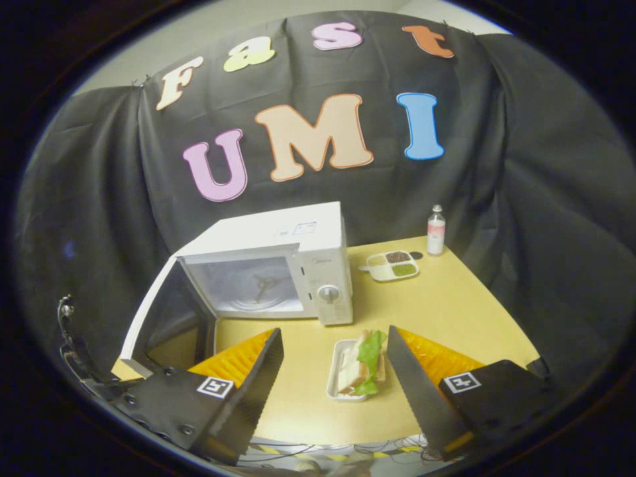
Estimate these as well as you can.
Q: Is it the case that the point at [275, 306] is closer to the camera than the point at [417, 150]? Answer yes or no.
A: yes
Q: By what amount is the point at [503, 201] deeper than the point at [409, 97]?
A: approximately 0.110 m
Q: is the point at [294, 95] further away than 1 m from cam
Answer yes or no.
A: no
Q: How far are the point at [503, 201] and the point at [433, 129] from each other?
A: approximately 0.474 m
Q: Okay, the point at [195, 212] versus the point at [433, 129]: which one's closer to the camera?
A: the point at [433, 129]
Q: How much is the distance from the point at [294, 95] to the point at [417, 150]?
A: approximately 0.482 m
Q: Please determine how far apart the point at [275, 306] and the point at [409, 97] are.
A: approximately 0.871 m
